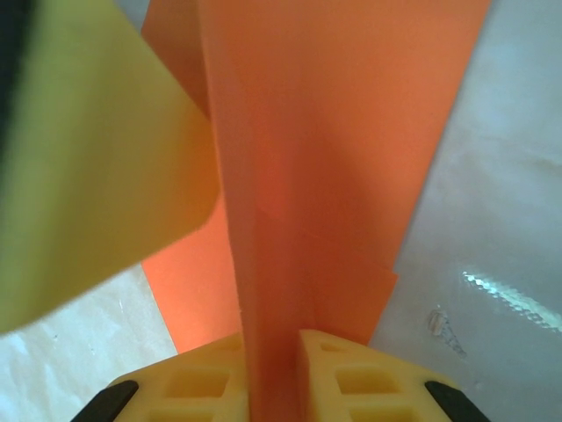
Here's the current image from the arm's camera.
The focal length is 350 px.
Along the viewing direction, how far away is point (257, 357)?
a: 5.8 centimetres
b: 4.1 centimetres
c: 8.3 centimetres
c
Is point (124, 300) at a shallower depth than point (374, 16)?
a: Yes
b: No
b
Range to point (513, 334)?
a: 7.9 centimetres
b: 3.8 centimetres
a
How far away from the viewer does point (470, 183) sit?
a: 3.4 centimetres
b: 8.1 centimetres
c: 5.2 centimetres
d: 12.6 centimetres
b
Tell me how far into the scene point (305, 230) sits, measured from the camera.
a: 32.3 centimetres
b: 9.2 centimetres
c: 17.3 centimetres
b
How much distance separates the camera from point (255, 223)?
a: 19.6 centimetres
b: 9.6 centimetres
b
